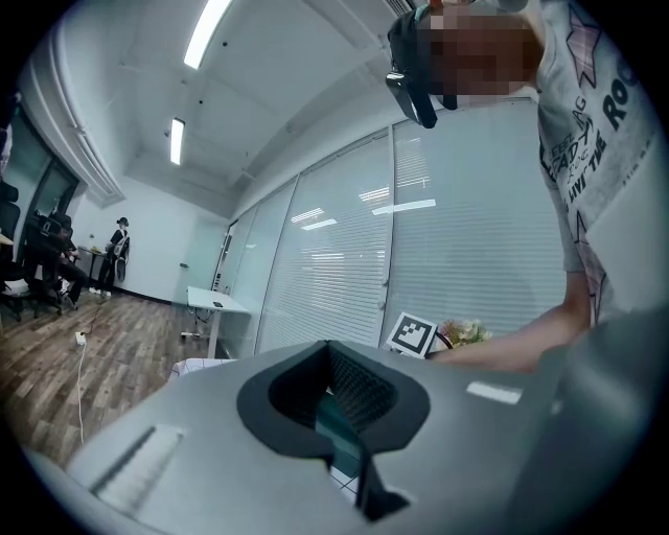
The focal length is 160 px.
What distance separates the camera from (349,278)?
851 millimetres

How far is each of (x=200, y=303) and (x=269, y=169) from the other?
2.583 meters

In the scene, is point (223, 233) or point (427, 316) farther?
point (223, 233)

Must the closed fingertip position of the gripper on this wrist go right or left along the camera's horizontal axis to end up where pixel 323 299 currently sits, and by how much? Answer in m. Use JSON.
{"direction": "left", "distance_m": 0.068}

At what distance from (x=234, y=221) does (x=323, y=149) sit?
2922 mm

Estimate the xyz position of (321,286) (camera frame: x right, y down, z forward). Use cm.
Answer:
(-7.5, 13.2, 97.2)

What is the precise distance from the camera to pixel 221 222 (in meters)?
3.506

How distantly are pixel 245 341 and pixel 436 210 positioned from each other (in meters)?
1.972

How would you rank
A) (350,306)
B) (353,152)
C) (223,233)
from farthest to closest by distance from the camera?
(223,233)
(353,152)
(350,306)

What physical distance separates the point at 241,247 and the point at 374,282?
7.470ft

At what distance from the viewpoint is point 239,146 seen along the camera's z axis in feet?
7.703

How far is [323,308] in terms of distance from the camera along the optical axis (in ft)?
2.993

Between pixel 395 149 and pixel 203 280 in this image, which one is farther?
pixel 203 280

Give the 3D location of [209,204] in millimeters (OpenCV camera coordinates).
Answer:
(-3114, -1550, 3228)

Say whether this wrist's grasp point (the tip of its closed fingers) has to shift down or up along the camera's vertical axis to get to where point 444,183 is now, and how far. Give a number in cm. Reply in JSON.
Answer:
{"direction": "up", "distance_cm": 46.5}

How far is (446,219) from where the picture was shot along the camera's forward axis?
603mm

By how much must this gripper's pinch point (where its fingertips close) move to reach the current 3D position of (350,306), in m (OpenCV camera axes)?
(0.081, 0.159, 0.687)

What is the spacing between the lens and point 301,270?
1146 mm

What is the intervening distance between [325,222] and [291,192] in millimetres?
857

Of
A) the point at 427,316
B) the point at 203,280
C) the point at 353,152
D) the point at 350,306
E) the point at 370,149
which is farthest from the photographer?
the point at 203,280

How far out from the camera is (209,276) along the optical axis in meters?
3.384

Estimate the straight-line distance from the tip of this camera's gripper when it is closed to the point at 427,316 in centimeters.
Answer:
60.5

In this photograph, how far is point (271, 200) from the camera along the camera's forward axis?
6.651 ft

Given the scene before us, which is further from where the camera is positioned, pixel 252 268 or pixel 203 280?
pixel 203 280

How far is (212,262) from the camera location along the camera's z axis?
11.238 feet

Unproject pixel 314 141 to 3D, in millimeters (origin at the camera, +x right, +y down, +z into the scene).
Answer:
(-248, -1596, 1712)

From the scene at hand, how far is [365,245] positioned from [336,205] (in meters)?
0.445
